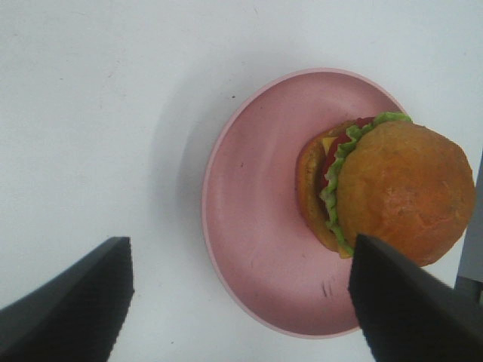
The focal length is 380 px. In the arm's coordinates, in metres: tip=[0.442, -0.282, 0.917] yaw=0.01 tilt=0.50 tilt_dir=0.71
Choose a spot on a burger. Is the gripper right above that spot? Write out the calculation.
Burger: pixel (400, 192)
Where the gripper would land: (149, 198)
Gap right in the picture ≈ 0.134 m
Gap up in the picture ≈ 0.011 m
Picture right, in the arm's axes = (cos(yaw), sin(yaw)) = (cos(0.01), sin(0.01)) = (1.000, 0.010)
Picture up, in the arm's axes = (-sin(yaw), cos(yaw)) = (-0.010, 1.000)
Move = gap right · picture right + gap up · picture up = 0.134 · (1.000, 0.010) + 0.011 · (-0.010, 1.000) = (0.134, 0.012) m
Target = tip + move = (0.442, -0.282) + (0.134, 0.012) = (0.576, -0.270) m
Length of the move = √(0.134² + 0.012²) = 0.135 m
Lined up (within 0.02 m)? 0.135 ≥ 0.02, so no
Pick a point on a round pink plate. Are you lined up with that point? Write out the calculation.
Round pink plate: pixel (256, 226)
Where the gripper would land: (149, 198)
Gap right in the picture ≈ 0.080 m
Gap up in the picture ≈ -0.024 m
Picture right, in the arm's axes = (cos(yaw), sin(yaw)) = (cos(0.01), sin(0.01)) = (1.000, 0.010)
Picture up, in the arm's axes = (-sin(yaw), cos(yaw)) = (-0.010, 1.000)
Move = gap right · picture right + gap up · picture up = 0.080 · (1.000, 0.010) + (-0.024) · (-0.010, 1.000) = (0.080, -0.023) m
Target = tip + move = (0.442, -0.282) + (0.080, -0.023) = (0.522, -0.305) m
Length of the move = √(0.080² + (-0.023)²) = 0.083 m
Lined up (within 0.02 m)? 0.083 ≥ 0.02, so no
